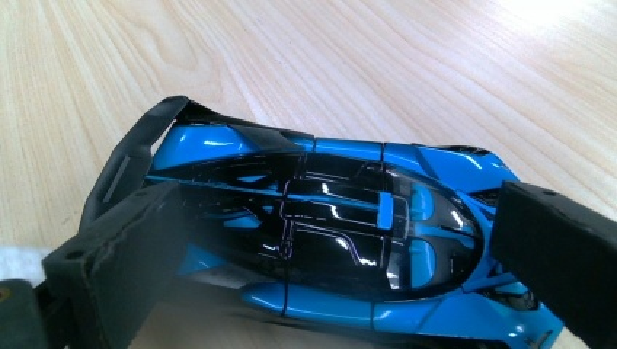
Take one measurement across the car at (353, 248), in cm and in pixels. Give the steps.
True span ≈ 6.2 cm
Opposite edges: (341, 325), (371, 141)
Span in the image = sqrt((371 - 341)^2 + (325 - 141)^2) = 186 px
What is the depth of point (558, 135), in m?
0.142
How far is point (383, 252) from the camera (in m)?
0.087
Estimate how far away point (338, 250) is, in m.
0.087
